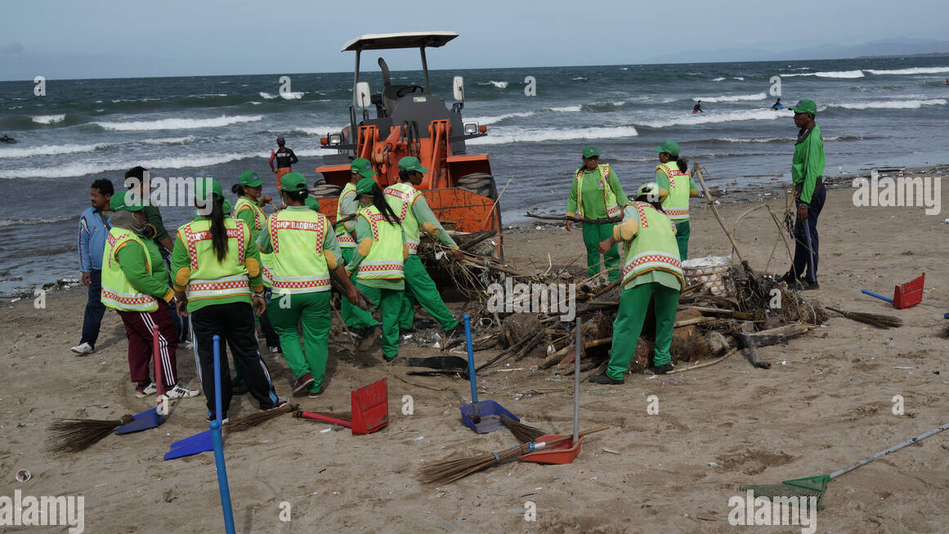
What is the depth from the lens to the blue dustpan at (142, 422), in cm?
598.4
